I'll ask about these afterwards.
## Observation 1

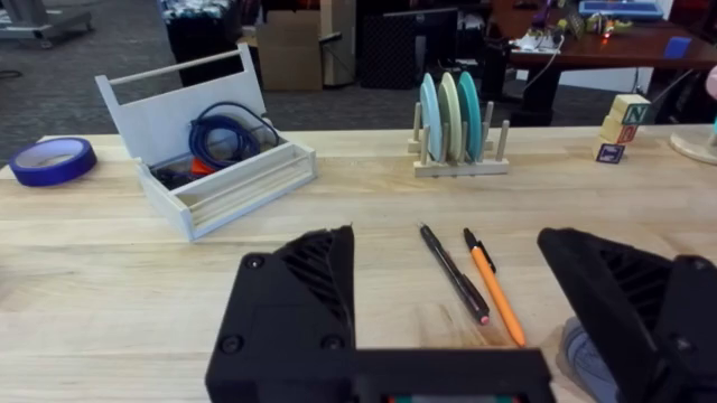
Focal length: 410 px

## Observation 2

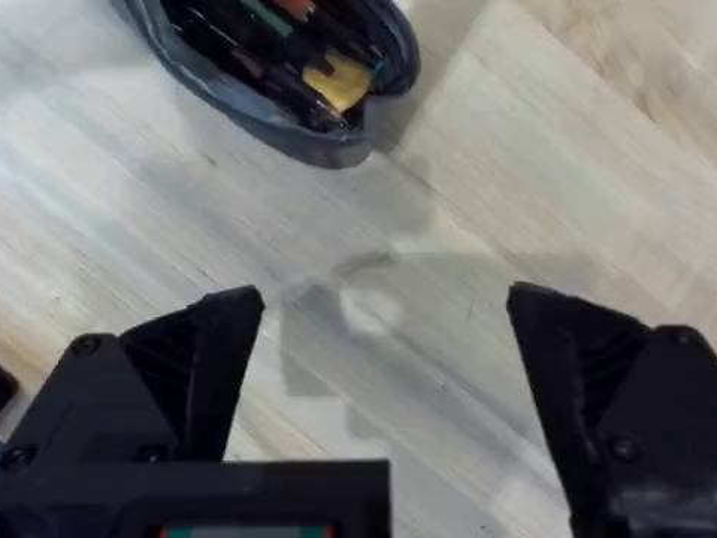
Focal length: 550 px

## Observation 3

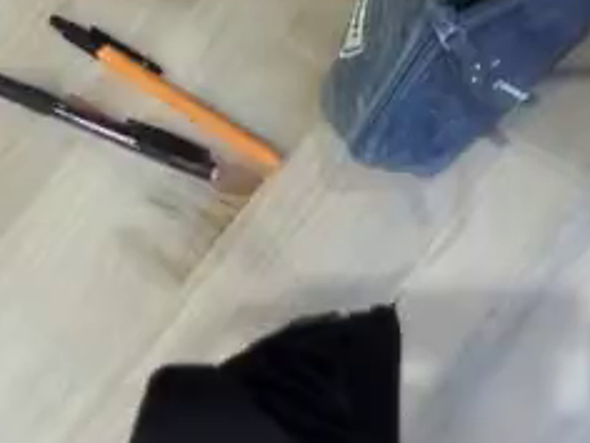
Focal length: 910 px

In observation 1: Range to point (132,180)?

54.7 cm

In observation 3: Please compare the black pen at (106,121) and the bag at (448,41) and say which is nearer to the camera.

the bag

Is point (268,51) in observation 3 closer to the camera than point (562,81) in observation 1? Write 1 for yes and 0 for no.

1

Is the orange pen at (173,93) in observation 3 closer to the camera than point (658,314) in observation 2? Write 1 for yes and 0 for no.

0

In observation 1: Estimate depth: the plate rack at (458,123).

48.8 cm

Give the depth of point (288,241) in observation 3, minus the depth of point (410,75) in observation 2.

16.8 cm

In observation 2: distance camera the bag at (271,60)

33.0 cm

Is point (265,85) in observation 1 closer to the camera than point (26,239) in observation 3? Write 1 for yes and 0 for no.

0

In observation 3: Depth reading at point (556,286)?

46.9 cm

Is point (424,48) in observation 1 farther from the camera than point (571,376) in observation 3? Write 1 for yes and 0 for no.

1

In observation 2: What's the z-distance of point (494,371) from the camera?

37.6 cm

